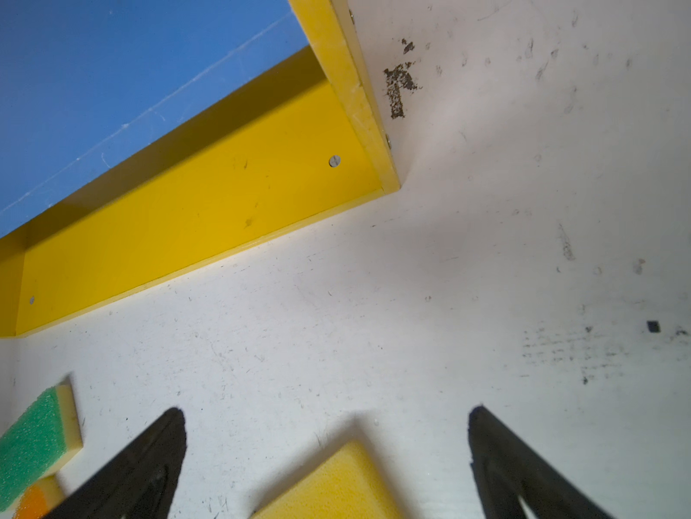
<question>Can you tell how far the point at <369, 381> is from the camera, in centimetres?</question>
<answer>20.4 centimetres</answer>
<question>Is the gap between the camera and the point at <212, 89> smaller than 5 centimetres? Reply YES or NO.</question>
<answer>NO</answer>
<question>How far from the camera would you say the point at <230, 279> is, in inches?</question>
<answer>10.2 inches</answer>
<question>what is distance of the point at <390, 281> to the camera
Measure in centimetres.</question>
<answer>21.1 centimetres</answer>
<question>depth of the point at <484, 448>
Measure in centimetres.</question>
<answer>8.8 centimetres</answer>
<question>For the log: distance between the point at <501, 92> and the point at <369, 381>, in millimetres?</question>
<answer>209 millimetres</answer>
